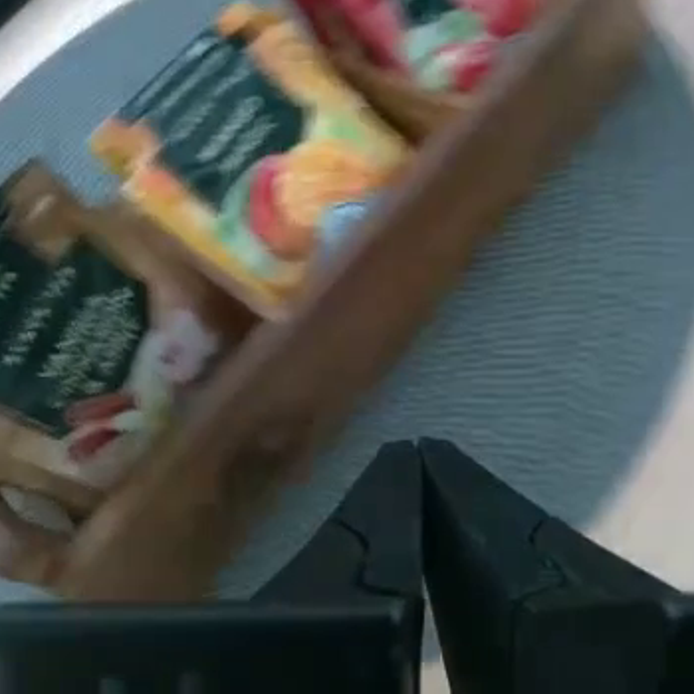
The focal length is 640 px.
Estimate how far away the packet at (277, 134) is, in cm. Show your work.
Real size: about 6.8 cm
Endpoints: (171, 235), (335, 79)
Size in the image = sqrt((335 - 171)^2 + (235 - 79)^2) = 226 px
Depth = focal length * real size / size in the image = 640 * 6.8 / 226 = 19.3 cm
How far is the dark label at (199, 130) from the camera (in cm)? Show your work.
Real size: about 4.0 cm
Endpoints: (161, 164), (263, 76)
Size in the image = sqrt((263 - 161)^2 + (164 - 76)^2) = 135 px
Depth = focal length * real size / size in the image = 640 * 4.0 / 135 = 19.0 cm
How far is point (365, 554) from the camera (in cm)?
6.6
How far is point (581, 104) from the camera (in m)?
0.21
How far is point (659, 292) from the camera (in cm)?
17.8
